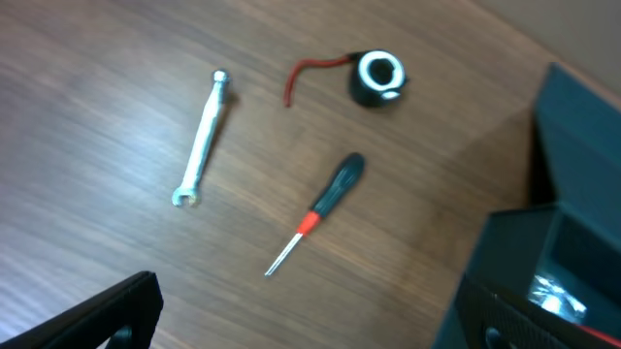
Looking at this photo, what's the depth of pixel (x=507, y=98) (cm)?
38.8 centimeters
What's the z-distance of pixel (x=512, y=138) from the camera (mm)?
376 millimeters
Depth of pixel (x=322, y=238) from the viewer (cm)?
30.2 centimeters
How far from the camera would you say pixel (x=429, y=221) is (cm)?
33.0 centimeters
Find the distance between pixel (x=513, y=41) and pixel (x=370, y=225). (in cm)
32.3 centimeters
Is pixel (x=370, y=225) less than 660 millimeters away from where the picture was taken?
Yes
